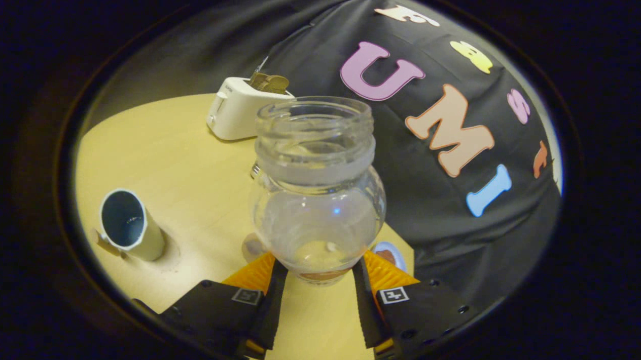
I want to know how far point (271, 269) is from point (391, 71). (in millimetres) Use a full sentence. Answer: The Euclidean distance from point (271, 269) to point (391, 71) measures 776 mm.
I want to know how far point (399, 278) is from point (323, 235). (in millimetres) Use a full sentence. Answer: The Euclidean distance from point (399, 278) to point (323, 235) measures 65 mm.
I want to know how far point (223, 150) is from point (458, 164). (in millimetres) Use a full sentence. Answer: The Euclidean distance from point (223, 150) to point (458, 164) measures 822 mm.
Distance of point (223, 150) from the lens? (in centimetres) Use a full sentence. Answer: In camera coordinates, point (223, 150) has a depth of 36.4 cm.
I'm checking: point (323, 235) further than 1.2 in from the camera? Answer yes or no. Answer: Yes
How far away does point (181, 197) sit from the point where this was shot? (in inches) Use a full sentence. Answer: The z-distance from the camera to point (181, 197) is 8.9 in.
